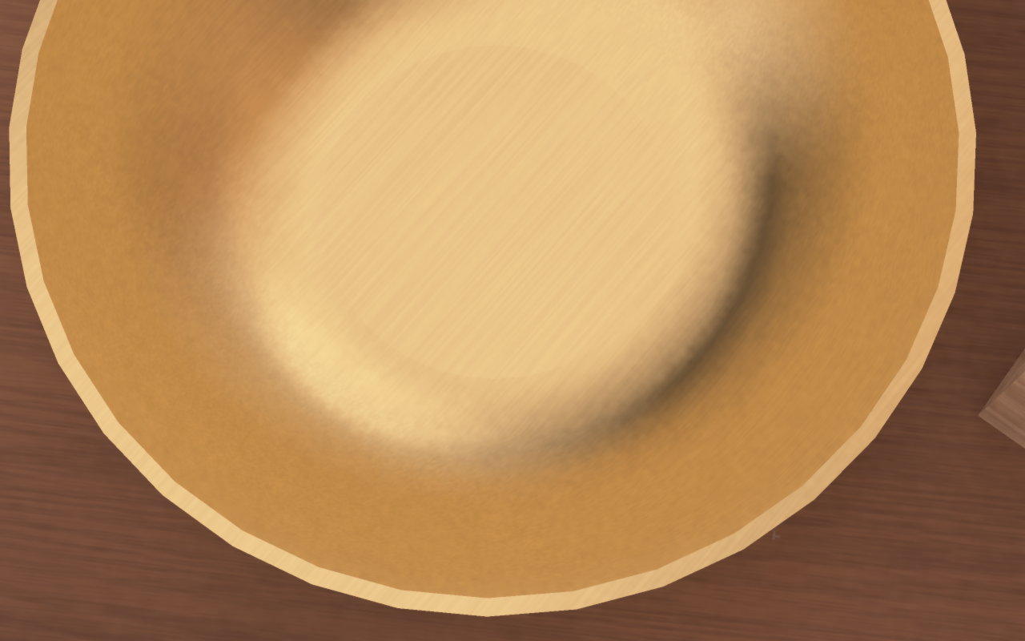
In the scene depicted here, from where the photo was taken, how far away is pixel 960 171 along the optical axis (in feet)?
1.137

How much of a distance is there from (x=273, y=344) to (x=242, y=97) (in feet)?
0.165

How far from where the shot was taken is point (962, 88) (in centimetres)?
35.1

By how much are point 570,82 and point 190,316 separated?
0.293 feet

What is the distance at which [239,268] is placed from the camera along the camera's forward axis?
384 millimetres

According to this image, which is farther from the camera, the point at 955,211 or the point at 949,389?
the point at 949,389

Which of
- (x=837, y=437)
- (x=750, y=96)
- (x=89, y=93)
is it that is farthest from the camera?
(x=750, y=96)

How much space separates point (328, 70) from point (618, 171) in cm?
6.1

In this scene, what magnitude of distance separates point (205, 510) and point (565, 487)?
7.1 centimetres

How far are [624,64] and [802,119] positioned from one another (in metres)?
0.039

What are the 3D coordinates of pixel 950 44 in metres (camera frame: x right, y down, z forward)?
(0.077, -0.049, 0.353)

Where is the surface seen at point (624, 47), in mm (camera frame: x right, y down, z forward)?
(22, -55, 399)

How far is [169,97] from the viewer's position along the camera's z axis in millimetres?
382

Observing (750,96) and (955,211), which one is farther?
(750,96)

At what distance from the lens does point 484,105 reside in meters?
0.397

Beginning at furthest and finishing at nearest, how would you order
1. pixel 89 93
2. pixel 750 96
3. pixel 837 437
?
pixel 750 96 → pixel 89 93 → pixel 837 437

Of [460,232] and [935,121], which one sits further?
[460,232]

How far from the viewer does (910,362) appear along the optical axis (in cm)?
33.8

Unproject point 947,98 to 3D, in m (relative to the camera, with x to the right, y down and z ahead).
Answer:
(0.077, -0.039, 0.352)

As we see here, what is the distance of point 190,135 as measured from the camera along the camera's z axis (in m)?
0.384

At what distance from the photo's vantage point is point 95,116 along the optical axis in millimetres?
368

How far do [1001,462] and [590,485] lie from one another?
81mm

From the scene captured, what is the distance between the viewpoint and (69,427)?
1.263 ft
